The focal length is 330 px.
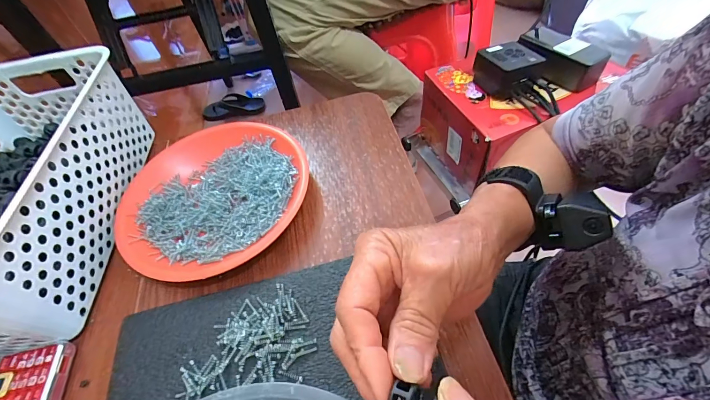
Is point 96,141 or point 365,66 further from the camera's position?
point 365,66

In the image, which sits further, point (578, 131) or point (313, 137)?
point (313, 137)

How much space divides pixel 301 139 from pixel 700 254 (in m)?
0.364

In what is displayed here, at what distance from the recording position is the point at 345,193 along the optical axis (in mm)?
359

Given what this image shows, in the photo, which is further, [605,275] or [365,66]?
[365,66]

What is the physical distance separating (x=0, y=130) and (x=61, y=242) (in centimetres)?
26.2

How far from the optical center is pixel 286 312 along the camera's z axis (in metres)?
0.271

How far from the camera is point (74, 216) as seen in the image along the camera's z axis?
28.8 cm

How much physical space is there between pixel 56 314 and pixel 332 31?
55.9 cm

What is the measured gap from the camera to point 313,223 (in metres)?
0.337

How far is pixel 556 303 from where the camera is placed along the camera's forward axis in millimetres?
313

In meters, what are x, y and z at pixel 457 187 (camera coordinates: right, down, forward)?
(0.186, -0.023, 0.599)

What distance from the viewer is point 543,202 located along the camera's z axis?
0.257 meters

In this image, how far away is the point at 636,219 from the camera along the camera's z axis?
0.246 meters

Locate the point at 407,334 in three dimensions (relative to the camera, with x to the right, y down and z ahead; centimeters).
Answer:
(2.7, 6.8, 16.9)

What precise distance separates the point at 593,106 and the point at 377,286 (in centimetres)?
24.0

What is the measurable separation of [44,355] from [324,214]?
0.257 m

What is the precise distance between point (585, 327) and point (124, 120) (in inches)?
19.56

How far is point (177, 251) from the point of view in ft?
1.030

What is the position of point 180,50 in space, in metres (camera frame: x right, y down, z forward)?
(-0.771, -0.659, 1.462)

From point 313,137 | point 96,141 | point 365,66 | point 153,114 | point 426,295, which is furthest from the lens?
point 153,114

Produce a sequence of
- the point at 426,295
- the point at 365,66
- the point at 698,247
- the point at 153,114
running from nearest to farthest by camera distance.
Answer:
the point at 426,295
the point at 698,247
the point at 365,66
the point at 153,114

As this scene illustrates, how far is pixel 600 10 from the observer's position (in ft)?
3.150
